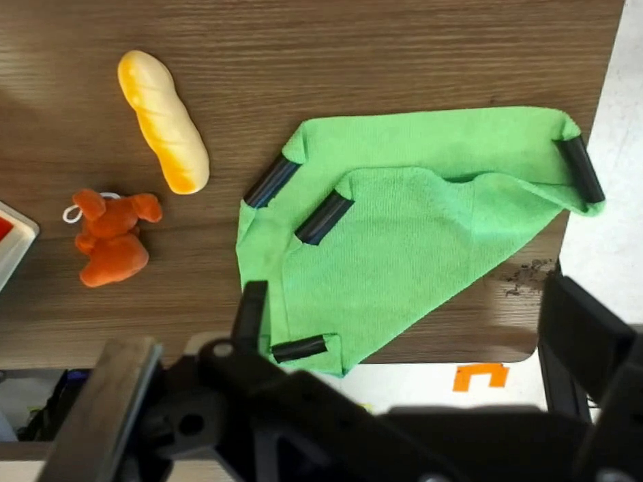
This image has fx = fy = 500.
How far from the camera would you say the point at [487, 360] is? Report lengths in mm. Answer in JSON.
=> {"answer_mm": 455}
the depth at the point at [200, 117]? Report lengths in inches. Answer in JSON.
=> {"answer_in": 13.6}
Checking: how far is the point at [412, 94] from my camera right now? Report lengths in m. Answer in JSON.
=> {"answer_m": 0.328}
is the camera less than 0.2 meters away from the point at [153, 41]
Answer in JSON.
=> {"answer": false}
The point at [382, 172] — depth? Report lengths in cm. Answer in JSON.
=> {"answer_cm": 35.4}
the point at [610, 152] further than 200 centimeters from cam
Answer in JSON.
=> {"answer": false}
